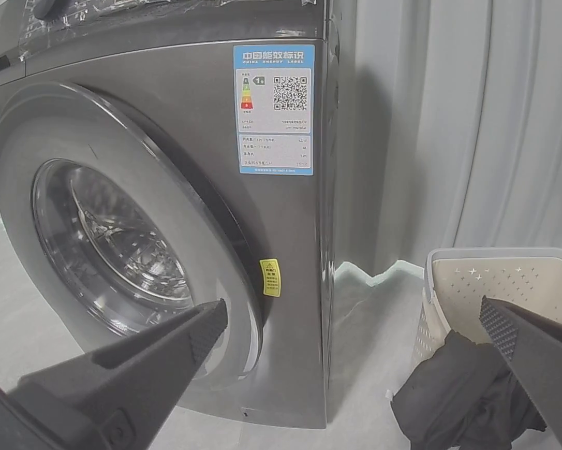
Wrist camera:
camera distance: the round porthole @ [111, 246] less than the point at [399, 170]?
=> Yes.
